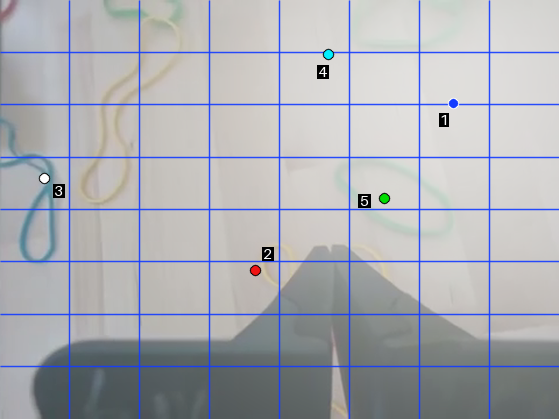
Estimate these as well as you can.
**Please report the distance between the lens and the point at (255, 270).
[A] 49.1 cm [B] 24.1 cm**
[B] 24.1 cm

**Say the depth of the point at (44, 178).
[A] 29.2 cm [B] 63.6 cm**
[A] 29.2 cm

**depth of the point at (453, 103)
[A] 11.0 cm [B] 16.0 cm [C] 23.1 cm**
[C] 23.1 cm

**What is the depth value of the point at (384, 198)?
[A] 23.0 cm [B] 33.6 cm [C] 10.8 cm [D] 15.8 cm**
[A] 23.0 cm

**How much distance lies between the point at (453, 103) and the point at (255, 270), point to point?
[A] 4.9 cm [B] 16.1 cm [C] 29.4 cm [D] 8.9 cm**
[B] 16.1 cm

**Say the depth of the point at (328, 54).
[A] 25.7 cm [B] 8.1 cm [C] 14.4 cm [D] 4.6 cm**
[A] 25.7 cm

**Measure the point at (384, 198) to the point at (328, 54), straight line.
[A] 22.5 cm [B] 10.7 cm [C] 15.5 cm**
[B] 10.7 cm

